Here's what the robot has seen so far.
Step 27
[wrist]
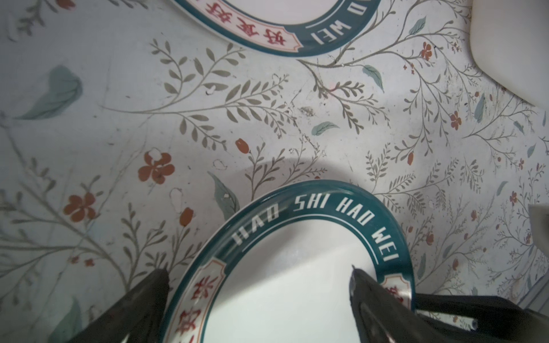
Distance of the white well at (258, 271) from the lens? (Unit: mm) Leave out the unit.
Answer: 116
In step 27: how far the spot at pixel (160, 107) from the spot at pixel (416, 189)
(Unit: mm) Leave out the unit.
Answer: 226
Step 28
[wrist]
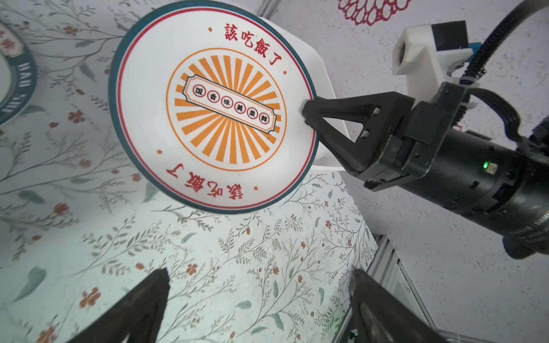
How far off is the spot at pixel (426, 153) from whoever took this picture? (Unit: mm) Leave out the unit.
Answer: 120
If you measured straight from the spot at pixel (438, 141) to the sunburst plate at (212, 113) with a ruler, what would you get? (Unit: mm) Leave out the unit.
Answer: 161
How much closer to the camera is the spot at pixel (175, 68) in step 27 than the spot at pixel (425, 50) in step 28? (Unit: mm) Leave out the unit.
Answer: 60
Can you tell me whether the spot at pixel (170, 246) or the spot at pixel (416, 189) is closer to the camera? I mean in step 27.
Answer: spot at pixel (170, 246)
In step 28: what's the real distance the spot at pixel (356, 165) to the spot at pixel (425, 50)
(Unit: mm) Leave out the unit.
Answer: 109
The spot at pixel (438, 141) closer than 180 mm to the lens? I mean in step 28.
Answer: yes
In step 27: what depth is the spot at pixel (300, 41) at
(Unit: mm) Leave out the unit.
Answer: 124
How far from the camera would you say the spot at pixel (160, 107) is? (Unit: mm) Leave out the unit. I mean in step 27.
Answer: 100
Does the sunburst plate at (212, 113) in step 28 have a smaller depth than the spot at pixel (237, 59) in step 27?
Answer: no
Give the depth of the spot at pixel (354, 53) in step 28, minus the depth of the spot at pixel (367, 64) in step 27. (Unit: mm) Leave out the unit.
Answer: 338
